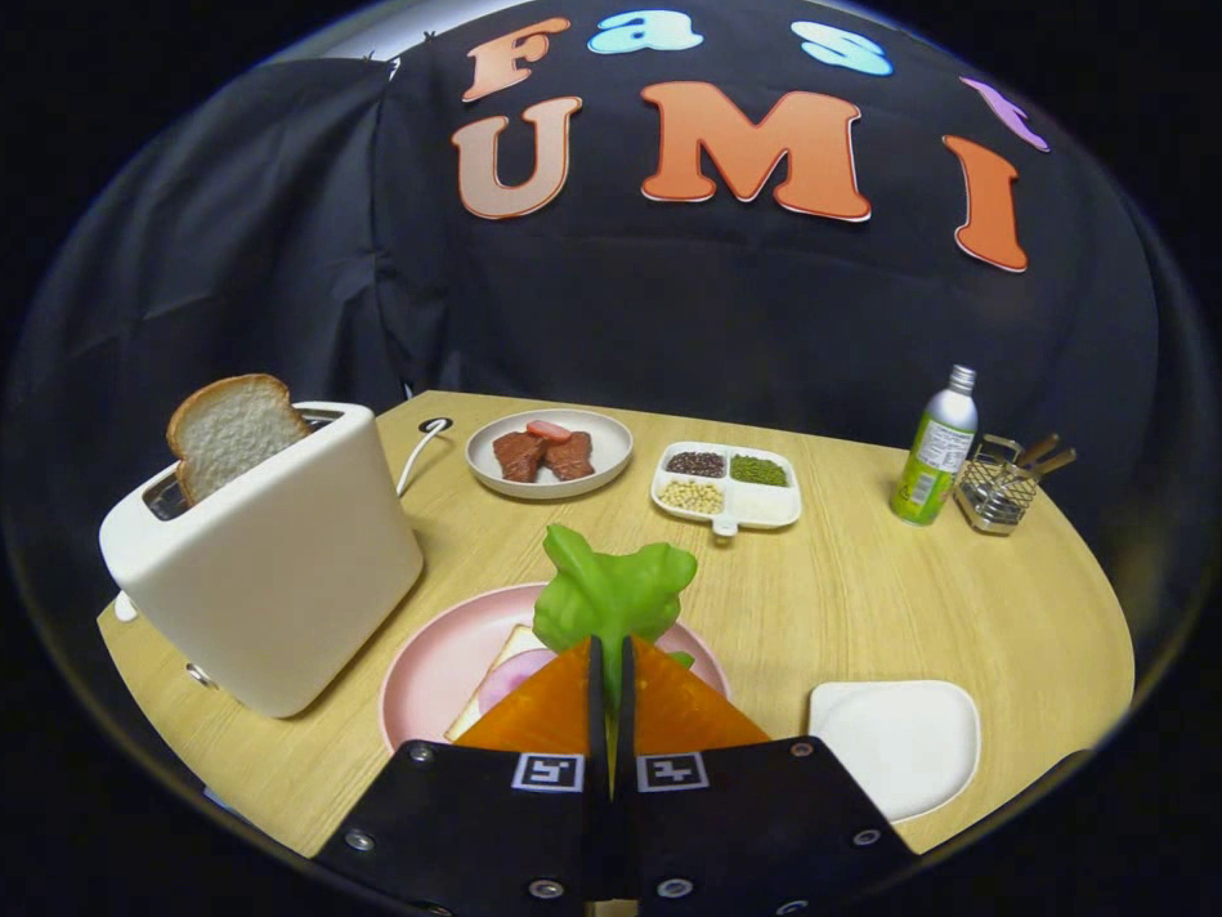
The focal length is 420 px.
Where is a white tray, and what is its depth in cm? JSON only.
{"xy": [760, 506], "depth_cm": 43.1}
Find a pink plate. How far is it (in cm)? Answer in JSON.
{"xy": [439, 667], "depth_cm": 23.8}
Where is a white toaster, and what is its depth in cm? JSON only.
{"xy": [268, 573], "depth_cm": 16.9}
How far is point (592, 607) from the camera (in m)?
0.147
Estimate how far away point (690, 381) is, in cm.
74.0
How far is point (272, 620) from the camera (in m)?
0.169
